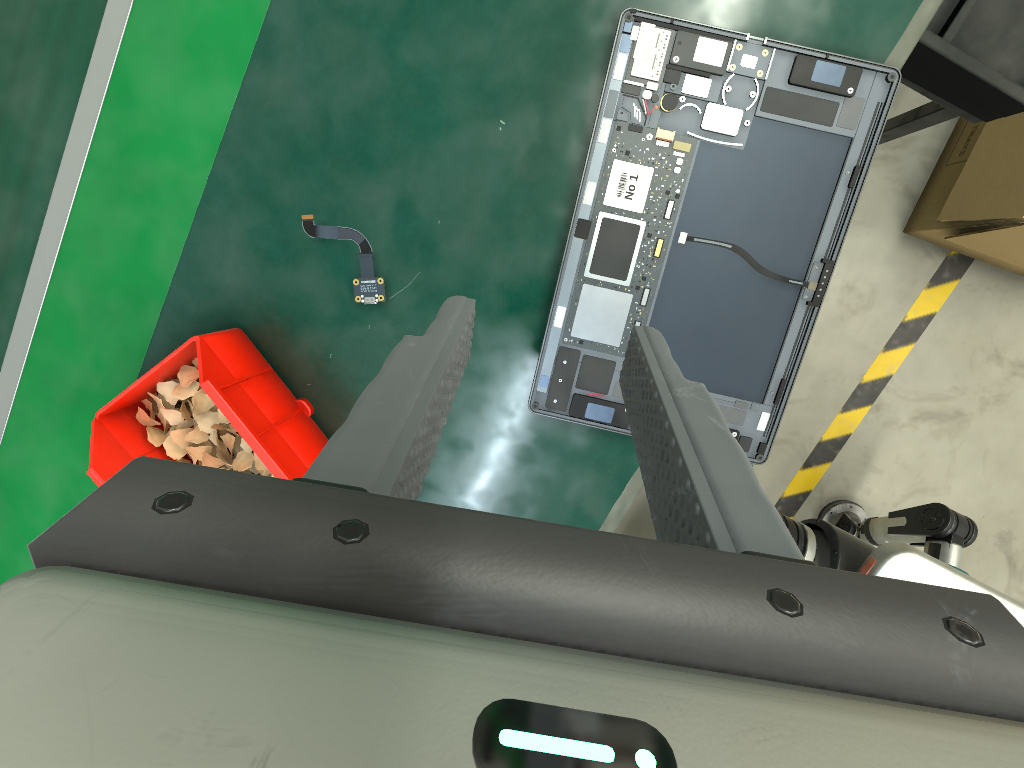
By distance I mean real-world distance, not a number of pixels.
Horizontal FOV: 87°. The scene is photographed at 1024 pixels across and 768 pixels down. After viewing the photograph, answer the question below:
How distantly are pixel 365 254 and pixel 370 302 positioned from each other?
3.2 cm

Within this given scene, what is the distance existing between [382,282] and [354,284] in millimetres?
19

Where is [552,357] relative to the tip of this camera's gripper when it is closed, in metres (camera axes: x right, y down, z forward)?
(0.013, -0.001, 0.159)

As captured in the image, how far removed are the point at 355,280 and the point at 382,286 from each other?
0.062ft

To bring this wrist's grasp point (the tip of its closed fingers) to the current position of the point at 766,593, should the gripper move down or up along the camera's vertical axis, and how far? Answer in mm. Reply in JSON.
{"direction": "down", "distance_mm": 45}

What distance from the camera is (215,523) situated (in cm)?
7.0

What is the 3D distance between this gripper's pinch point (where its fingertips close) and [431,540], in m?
0.14

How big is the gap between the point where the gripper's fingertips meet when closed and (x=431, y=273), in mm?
181

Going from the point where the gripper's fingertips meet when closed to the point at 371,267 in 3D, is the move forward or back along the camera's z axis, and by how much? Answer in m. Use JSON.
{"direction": "forward", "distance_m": 0.156}

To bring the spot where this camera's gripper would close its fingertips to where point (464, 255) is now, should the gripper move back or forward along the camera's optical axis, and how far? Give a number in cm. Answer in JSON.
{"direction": "forward", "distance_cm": 15.3}

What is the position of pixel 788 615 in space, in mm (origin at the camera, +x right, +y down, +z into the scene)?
(36, 30, 70)

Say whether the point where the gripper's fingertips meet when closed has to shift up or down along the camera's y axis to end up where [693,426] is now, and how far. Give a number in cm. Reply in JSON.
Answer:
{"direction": "down", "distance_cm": 2.7}

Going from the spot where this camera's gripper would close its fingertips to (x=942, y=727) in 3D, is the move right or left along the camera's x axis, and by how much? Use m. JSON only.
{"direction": "right", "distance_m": 0.032}

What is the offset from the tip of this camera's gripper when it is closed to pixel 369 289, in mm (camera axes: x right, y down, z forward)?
(-111, -47, 159)

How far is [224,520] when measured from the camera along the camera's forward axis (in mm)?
71

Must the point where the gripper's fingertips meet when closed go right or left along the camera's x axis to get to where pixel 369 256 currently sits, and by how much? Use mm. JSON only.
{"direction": "left", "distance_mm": 110}

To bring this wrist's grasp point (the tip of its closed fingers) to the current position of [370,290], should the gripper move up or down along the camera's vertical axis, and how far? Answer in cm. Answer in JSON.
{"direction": "up", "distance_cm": 4.7}

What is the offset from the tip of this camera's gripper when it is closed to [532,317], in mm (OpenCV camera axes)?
(0, -29, 160)

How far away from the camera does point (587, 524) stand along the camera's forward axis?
397 millimetres

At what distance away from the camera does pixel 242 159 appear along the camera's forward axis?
13.97 inches
